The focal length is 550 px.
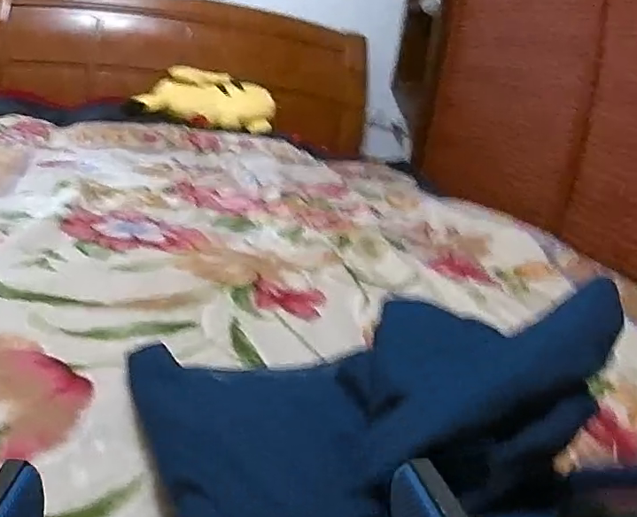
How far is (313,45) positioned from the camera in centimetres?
180.2

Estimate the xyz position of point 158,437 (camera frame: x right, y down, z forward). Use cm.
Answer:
(-8.3, 9.4, 26.9)

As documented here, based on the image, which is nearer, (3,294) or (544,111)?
(3,294)

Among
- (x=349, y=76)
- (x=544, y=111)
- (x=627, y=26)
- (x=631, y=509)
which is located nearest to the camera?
(x=631, y=509)

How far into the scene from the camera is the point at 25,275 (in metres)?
0.439

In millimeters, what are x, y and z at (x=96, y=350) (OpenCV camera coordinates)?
(-154, 62, 355)

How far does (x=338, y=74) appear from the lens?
185.2 cm

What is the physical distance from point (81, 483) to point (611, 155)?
118.4 cm

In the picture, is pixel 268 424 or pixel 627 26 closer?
pixel 268 424

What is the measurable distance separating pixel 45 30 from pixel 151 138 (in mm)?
573

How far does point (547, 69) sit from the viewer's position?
124.8cm

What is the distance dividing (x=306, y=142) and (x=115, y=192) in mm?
1070

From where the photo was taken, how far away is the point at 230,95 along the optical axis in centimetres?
157.9

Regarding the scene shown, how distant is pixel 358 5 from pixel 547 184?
1.034 m

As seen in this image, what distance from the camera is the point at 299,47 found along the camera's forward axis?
178.1 centimetres

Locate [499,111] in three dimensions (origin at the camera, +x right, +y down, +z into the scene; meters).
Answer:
(0.504, -0.407, 1.416)

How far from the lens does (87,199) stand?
29.12 inches

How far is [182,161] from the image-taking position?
119.8 centimetres

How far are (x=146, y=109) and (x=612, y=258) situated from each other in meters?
1.230

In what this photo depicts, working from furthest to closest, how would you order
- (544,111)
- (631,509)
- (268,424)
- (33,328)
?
1. (544,111)
2. (33,328)
3. (268,424)
4. (631,509)

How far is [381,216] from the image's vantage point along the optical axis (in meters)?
1.077

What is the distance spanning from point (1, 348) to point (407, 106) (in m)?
1.803
